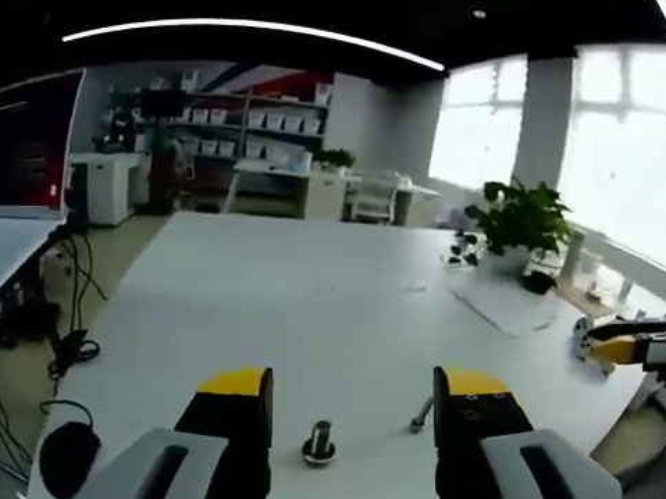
Comparing the short upright metal stud located at 320,441 and the white table located at 303,305, the smaller distance from the camera belongs to the short upright metal stud.
The camera is separated from pixel 580,373 by 0.419 meters.
The distance from the camera to pixel 231,350 is 0.425 meters.
The distance between the lens and pixel 206,106 is 4.682 meters.
In the real scene, the white table located at 303,305 and the short upright metal stud located at 320,441 are separated by 0.354 meters, point to point.
The distance separating pixel 231,350 and pixel 346,202 is roughly 2.989 meters.
